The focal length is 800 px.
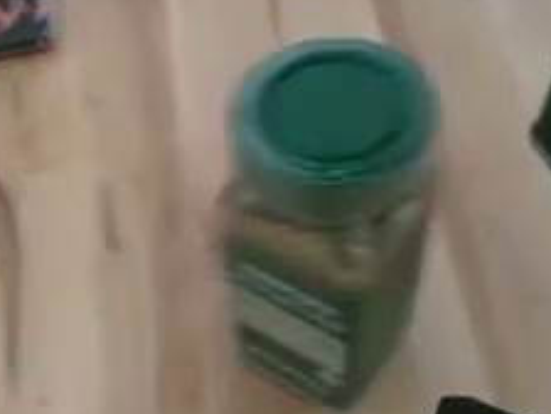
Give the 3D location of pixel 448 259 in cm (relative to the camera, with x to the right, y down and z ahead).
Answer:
(5.7, 1.9, 28.3)

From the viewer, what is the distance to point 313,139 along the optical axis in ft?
0.597

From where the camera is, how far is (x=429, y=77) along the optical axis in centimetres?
33.8

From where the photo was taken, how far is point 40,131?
0.330 m

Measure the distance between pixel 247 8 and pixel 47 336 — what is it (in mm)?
180

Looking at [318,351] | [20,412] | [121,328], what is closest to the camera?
[318,351]

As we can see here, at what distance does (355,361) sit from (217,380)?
5.2cm

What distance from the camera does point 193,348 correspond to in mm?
263

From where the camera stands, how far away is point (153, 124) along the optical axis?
0.329 m

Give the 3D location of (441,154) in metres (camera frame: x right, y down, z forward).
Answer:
(0.059, -0.018, 0.313)

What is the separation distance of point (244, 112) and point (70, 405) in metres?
0.122

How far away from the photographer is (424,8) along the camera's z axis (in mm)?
364

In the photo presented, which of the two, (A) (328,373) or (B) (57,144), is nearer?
(A) (328,373)

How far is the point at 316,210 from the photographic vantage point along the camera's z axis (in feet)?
0.604

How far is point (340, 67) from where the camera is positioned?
194 millimetres

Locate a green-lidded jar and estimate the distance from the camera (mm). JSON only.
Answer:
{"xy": [323, 213], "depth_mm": 185}

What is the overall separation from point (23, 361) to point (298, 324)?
10.4 cm

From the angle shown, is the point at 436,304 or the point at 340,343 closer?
the point at 340,343
